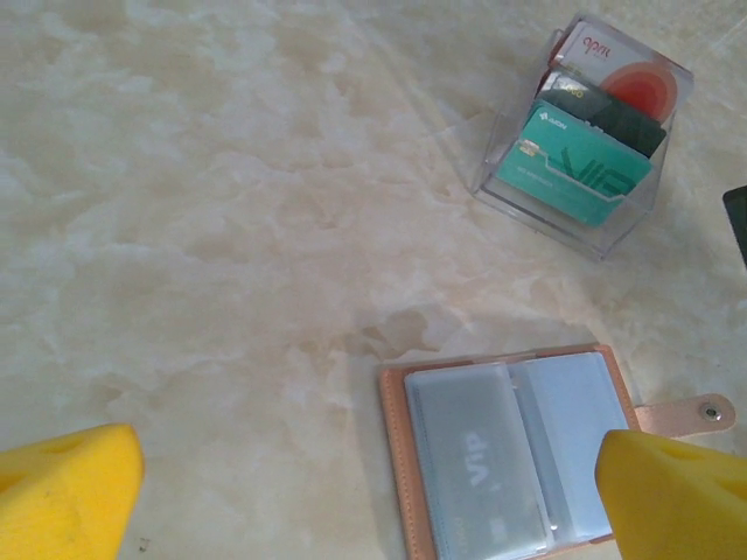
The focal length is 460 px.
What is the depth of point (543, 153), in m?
0.304
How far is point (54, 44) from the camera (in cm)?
27.2
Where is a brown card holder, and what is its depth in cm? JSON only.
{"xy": [706, 413], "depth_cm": 27.3}
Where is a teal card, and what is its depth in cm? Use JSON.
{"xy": [562, 152], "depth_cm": 30.0}
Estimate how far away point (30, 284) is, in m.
0.217
